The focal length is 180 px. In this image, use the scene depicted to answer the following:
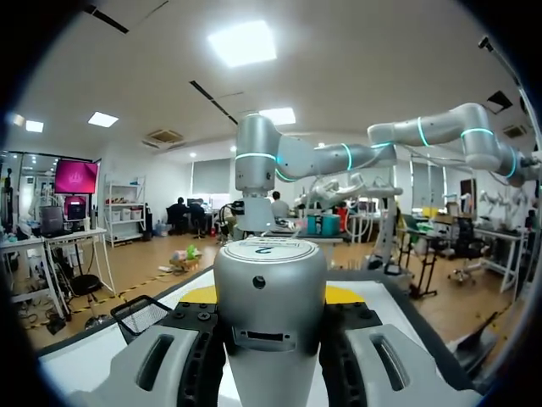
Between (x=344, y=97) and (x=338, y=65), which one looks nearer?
(x=338, y=65)

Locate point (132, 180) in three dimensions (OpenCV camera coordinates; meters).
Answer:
(-3.802, -0.799, 3.612)

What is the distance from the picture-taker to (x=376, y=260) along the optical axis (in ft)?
6.339

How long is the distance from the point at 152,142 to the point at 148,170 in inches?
37.65

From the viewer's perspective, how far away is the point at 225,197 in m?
5.193

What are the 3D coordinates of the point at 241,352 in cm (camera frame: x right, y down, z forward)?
(-1.6, 6.8, 6.5)

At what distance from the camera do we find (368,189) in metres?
1.657

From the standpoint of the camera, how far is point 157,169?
14.436ft

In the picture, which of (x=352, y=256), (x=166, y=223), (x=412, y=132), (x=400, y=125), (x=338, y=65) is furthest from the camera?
(x=166, y=223)

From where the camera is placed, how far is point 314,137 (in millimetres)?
3768

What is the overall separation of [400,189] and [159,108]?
3.638 m

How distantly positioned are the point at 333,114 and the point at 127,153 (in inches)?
195.26

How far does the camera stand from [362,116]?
8.891 feet

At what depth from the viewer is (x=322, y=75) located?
1738 millimetres

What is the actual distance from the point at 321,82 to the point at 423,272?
265.4 centimetres

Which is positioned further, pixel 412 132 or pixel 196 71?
pixel 196 71

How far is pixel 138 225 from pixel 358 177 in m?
5.138

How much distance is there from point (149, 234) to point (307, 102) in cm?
477.1

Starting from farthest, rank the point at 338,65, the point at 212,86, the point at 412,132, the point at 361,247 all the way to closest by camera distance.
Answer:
the point at 361,247 > the point at 212,86 > the point at 338,65 > the point at 412,132

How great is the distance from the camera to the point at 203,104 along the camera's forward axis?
7.870 ft

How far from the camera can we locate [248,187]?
1.306 ft

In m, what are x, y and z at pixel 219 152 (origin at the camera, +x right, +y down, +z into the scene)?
(-1.584, -1.651, 4.758)

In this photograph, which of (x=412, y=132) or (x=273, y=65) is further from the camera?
(x=273, y=65)
